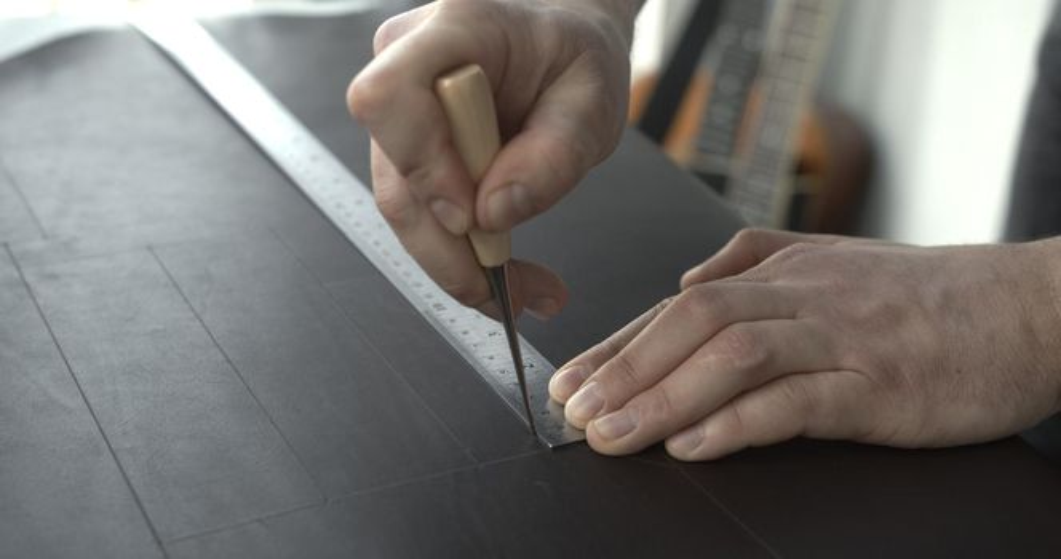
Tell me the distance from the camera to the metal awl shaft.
84.9 cm
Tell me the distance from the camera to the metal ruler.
103.7 cm
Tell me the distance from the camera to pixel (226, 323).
90.8 cm
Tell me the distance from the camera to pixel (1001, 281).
87.2 cm
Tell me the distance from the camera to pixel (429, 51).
77.6 cm
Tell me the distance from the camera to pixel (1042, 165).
115.6 cm
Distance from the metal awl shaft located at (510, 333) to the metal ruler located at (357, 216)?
20.6 cm
